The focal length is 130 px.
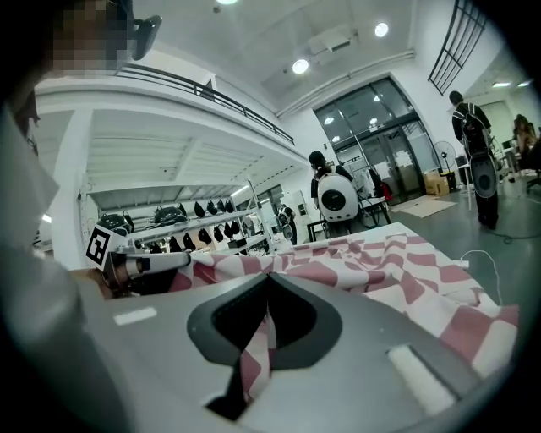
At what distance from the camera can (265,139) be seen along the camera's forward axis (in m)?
2.567

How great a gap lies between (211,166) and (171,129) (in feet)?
5.687

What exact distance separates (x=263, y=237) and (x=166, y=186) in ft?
4.541

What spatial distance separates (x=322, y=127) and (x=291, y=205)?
332.7 cm

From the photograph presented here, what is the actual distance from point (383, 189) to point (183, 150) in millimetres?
5324

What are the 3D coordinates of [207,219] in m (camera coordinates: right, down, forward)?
(-0.683, 0.078, 1.290)

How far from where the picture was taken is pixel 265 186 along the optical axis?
5912 millimetres

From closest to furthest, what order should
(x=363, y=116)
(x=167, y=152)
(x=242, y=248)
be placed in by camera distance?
(x=242, y=248)
(x=167, y=152)
(x=363, y=116)

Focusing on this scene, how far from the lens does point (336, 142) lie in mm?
4123

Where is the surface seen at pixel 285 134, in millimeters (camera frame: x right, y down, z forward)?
(527, -2894, 4286)

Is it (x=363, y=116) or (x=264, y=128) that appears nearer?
(x=264, y=128)

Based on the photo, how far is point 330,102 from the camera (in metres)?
3.922

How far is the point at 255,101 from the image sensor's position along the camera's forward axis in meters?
3.640

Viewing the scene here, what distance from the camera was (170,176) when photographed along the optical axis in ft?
8.404

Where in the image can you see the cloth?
[397,263]

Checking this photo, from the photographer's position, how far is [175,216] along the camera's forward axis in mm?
1061

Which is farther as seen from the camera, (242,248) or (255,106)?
(255,106)

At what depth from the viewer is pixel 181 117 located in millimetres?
1186
